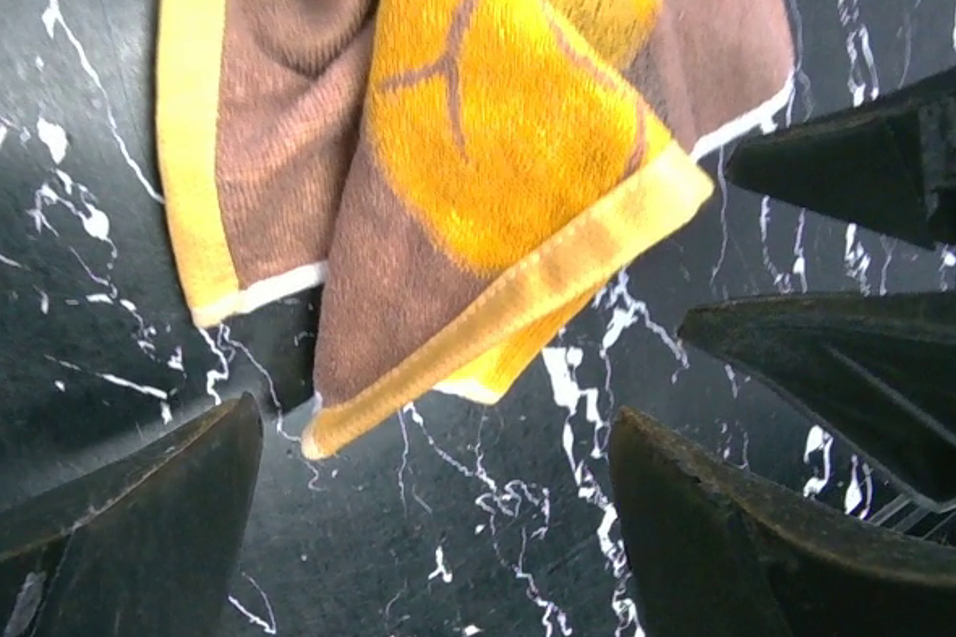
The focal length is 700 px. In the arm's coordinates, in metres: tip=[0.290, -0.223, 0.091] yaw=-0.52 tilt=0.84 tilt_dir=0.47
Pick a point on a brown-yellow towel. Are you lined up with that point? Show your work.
Brown-yellow towel: at (444, 101)
Going straight down, the gripper lands at: (327, 364)
Error right in the picture: about 0.024 m
Error up in the picture: about 0.070 m
Picture right, in the arm's axes = (cos(yaw), sin(yaw)) = (cos(-0.52), sin(-0.52)) = (0.868, -0.497)
Picture up, in the arm's axes = (-sin(yaw), cos(yaw)) = (0.497, 0.868)
Move = error right * picture right + error up * picture up = 0.024 * (0.868, -0.497) + 0.070 * (0.497, 0.868) = (0.056, 0.049) m
Target = tip + move = (0.290, -0.223) + (0.056, 0.049) = (0.346, -0.174) m
Length of the move = sqrt(0.056^2 + 0.049^2) = 0.074 m
Lined up (within 0.02 m)? 0.074 >= 0.02, so no
